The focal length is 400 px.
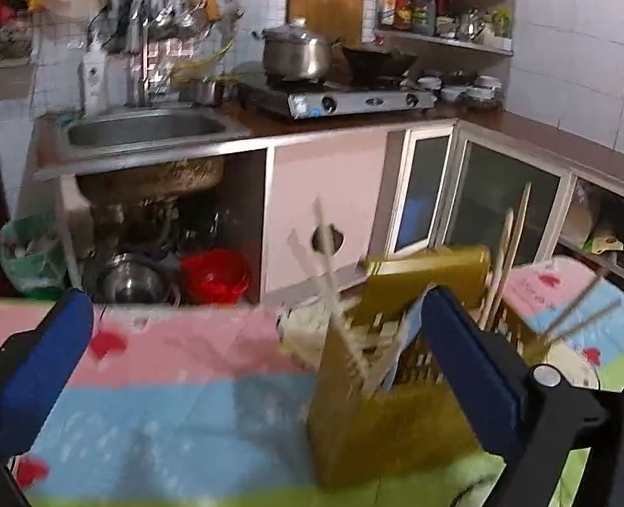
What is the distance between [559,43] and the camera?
149.0 centimetres

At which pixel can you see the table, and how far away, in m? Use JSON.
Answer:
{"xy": [159, 421], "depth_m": 0.301}

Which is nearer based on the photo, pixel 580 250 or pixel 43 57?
pixel 43 57

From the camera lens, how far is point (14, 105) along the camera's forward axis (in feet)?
3.329

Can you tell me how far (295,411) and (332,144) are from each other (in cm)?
104.2

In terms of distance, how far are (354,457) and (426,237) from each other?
1641 millimetres

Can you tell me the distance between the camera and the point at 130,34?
0.892 metres

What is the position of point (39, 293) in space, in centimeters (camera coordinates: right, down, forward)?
(-80.9, 15.8, 101.5)

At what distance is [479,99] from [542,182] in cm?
60.8

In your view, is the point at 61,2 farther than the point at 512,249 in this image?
Yes

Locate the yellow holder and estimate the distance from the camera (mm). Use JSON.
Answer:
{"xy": [393, 396], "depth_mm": 220}

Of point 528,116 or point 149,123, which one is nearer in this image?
point 149,123

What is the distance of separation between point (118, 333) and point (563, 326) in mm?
520

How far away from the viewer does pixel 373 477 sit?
0.917 ft

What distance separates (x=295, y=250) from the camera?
1406 mm

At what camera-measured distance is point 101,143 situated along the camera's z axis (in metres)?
0.941

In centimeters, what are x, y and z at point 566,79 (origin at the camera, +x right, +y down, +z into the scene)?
(127.8, -75.3, 153.9)

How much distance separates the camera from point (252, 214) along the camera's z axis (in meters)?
1.219

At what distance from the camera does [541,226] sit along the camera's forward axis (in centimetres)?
136.7
